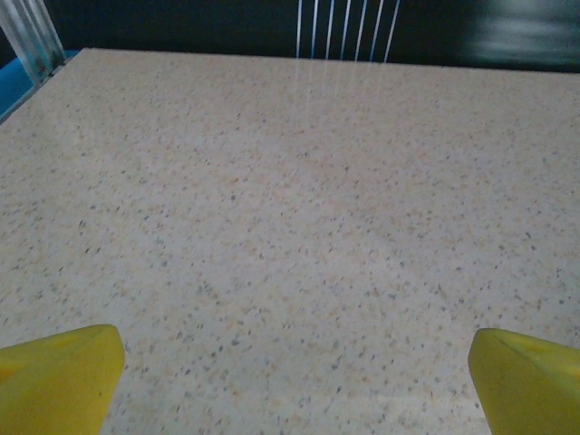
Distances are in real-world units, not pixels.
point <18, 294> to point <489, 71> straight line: 50.9 cm.
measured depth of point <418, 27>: 41.8 cm.
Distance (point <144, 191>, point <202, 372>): 14.6 cm.
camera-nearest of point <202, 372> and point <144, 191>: Point <202, 372>.
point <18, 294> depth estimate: 20.3 cm.
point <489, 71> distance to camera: 42.4 cm.
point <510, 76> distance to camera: 41.7 cm.
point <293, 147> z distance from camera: 30.7 cm.
